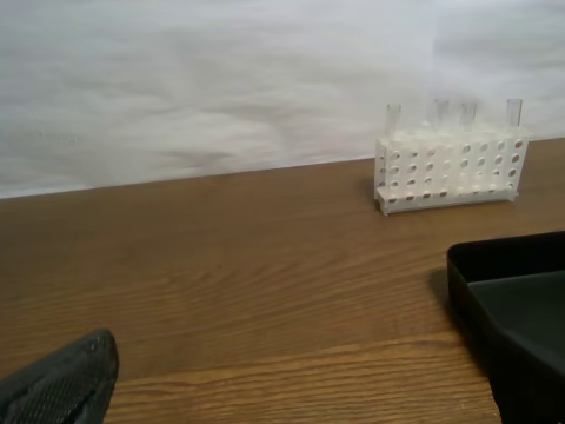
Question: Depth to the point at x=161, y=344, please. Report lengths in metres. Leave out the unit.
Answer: 0.334

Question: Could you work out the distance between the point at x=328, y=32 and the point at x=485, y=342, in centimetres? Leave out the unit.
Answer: 44.8

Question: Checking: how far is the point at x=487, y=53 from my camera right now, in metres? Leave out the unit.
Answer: 0.570

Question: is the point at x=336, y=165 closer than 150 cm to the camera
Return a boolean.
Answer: True

